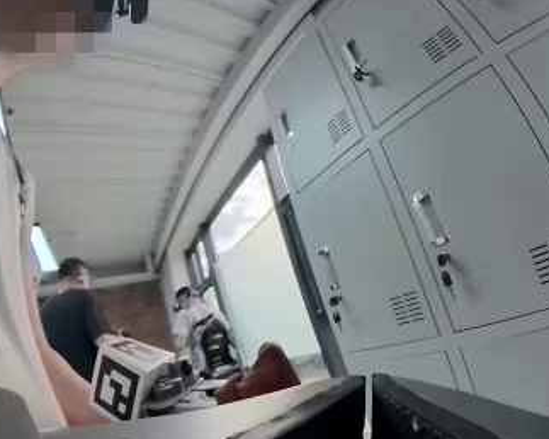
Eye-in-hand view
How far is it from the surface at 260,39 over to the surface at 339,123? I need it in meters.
1.349 m
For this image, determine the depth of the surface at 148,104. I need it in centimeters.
195.0 cm
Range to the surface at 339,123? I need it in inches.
24.0 in
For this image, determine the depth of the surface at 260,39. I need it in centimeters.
156.4 cm
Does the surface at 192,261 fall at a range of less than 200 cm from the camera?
No
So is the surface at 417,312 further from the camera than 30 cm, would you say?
Yes
